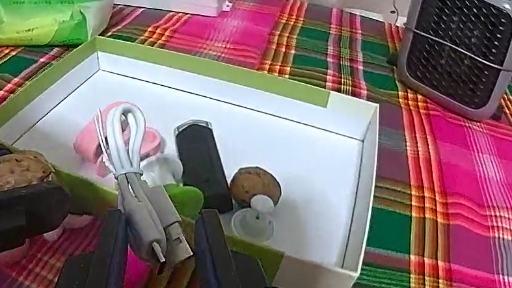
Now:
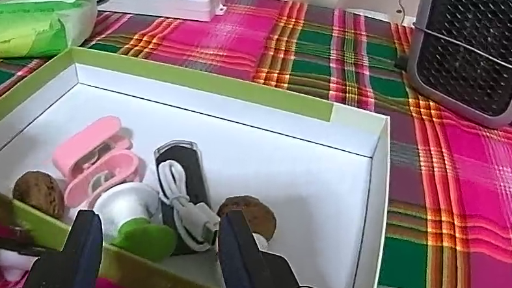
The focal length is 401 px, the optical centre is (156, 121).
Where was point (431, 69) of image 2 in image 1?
[418, 65]
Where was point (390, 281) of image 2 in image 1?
[377, 243]
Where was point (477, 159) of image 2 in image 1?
[459, 146]
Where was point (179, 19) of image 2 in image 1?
[188, 13]
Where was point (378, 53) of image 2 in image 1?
[371, 50]
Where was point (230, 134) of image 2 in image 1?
[239, 117]
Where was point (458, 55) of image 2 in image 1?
[443, 53]
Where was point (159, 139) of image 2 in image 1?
[178, 119]
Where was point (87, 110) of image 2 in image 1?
[108, 94]
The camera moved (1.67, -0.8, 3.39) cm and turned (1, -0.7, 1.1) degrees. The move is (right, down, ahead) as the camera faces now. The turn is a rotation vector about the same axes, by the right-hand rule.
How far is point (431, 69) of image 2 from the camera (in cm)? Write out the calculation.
Same point in image 1: (418, 65)
Lens distortion: too large to triangulate
Depth: about 27.7 cm
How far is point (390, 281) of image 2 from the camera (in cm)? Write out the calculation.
Same point in image 1: (377, 243)
Lens distortion: too large to triangulate
Depth: about 16.9 cm
